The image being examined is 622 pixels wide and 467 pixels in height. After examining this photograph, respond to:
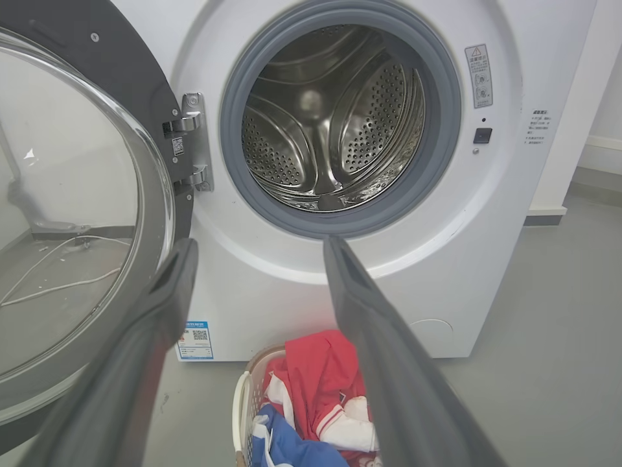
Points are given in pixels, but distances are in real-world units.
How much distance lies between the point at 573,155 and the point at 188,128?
51.45 inches

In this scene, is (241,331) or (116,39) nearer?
(116,39)

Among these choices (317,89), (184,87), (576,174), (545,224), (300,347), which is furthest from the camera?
(576,174)

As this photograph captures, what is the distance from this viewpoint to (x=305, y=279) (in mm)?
566

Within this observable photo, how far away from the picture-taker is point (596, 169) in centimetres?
157.8

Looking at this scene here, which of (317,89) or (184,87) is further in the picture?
(317,89)

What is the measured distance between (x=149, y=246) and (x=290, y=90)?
0.577 metres

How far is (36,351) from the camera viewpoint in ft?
0.917

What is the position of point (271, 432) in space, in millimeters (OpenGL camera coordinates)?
(-60, -293, -467)

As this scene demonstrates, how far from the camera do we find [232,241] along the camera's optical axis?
0.530 m

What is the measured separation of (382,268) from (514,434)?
15.01 inches

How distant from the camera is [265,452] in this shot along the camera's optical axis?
1.385 feet

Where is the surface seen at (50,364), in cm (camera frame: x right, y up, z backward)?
(-25.0, -12.7, -27.6)

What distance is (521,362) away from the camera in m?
0.737

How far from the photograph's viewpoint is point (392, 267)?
0.571 m

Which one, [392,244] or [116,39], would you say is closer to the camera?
[116,39]

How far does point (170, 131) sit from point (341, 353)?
435 mm

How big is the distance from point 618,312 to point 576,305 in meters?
0.098

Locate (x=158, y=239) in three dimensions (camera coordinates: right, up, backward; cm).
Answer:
(-17.2, -0.7, -34.1)

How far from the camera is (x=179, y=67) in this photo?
0.391 meters

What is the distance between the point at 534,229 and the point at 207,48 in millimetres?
1298

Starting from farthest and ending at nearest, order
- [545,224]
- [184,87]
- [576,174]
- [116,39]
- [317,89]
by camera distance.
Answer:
1. [576,174]
2. [545,224]
3. [317,89]
4. [184,87]
5. [116,39]

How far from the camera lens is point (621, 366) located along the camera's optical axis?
2.395 ft
